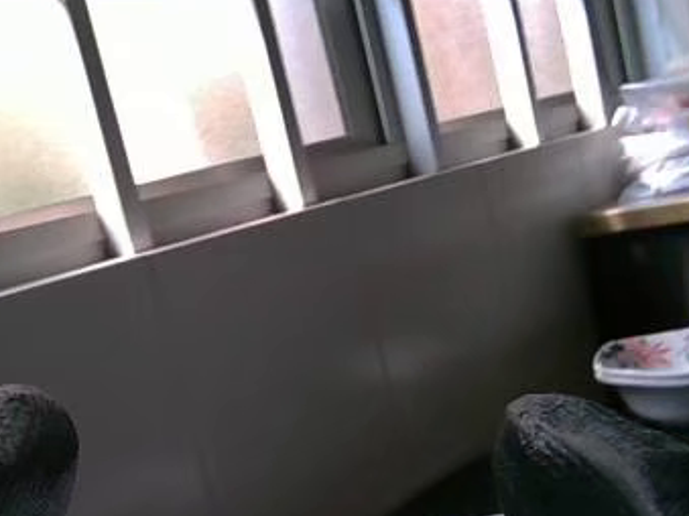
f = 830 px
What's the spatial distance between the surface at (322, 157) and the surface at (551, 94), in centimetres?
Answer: 43.9 centimetres
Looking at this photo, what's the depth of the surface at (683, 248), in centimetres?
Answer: 88.7 centimetres
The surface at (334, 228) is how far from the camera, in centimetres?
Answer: 64.6 centimetres
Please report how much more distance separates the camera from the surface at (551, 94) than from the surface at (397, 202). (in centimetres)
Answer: 39.6 centimetres
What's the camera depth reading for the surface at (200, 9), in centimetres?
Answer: 69.3 centimetres
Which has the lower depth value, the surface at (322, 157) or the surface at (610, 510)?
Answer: the surface at (610, 510)
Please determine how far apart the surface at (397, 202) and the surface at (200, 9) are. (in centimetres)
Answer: 22.9 centimetres
